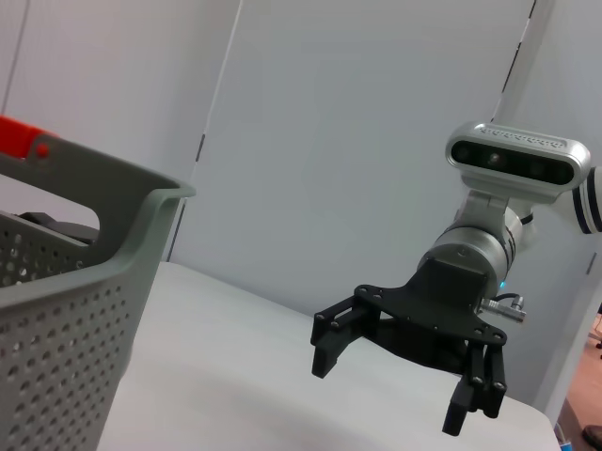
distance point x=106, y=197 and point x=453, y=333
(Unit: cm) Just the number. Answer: 24.1
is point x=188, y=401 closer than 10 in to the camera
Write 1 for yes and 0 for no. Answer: 0
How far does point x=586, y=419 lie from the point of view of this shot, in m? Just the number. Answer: 3.117
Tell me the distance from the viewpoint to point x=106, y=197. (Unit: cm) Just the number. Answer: 37.1
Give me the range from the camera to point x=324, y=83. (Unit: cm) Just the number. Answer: 82.9
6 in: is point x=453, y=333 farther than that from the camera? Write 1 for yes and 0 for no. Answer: 1
